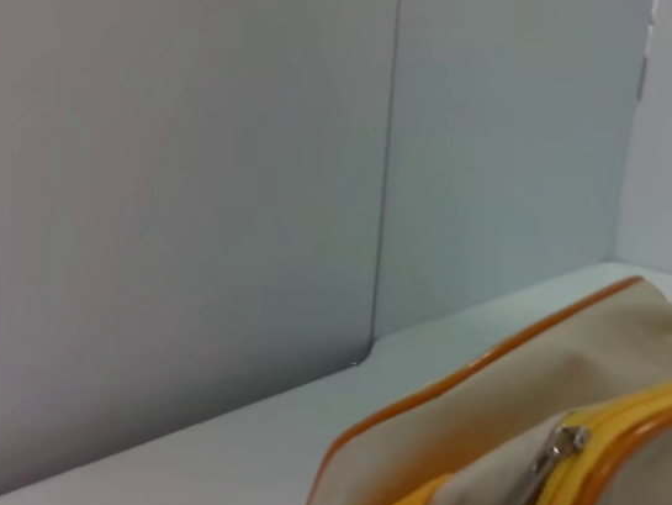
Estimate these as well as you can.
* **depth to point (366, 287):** 21 inches
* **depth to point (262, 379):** 18 inches
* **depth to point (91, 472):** 14 inches
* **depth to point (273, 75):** 17 inches
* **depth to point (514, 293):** 27 inches
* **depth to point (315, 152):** 18 inches
